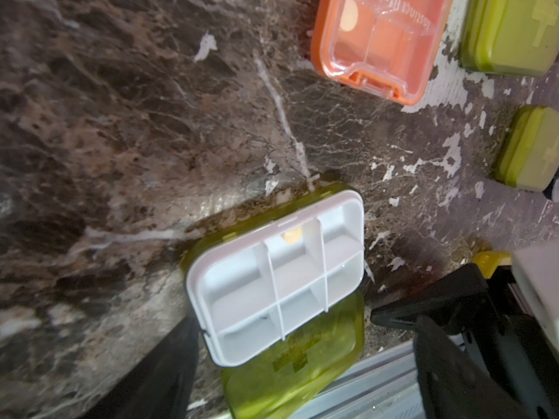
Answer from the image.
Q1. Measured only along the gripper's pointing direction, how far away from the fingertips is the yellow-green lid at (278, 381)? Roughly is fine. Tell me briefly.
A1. 4 cm along the approach axis.

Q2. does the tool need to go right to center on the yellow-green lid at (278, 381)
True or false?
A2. false

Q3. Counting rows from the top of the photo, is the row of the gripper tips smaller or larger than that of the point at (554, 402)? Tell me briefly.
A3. The row number is smaller for the gripper tips.

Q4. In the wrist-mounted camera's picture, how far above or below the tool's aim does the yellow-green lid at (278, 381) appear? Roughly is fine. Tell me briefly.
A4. 10 cm down in the tool frame.

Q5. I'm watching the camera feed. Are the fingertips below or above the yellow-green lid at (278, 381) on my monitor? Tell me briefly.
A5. In the photo, the fingertips are above the yellow-green lid at (278, 381).

